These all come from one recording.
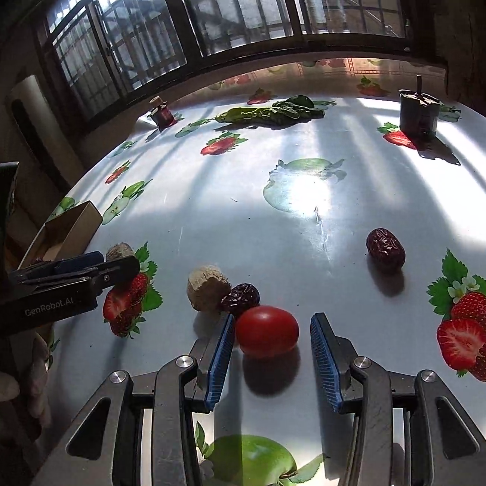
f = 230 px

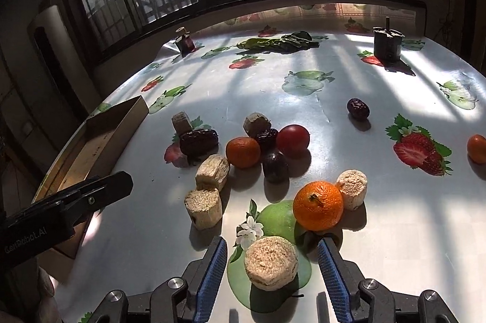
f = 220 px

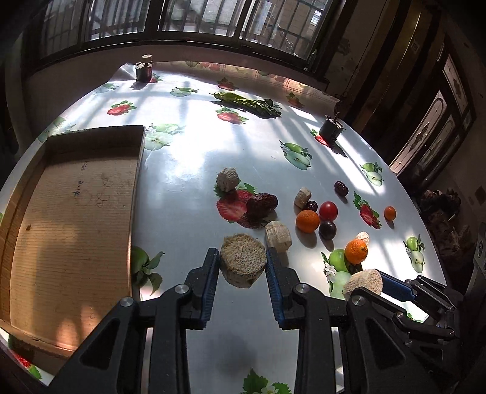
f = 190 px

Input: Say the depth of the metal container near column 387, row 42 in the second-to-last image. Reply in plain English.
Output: The depth is 0.291m.
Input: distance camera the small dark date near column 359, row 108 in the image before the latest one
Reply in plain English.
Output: Depth: 0.207m.
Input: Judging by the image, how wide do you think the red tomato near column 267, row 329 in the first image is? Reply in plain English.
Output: Around 0.031m, I'd say.
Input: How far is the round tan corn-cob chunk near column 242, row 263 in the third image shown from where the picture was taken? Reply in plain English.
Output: Approximately 0.105m.
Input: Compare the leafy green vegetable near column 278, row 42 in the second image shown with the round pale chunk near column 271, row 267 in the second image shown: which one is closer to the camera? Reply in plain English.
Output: The round pale chunk is in front.
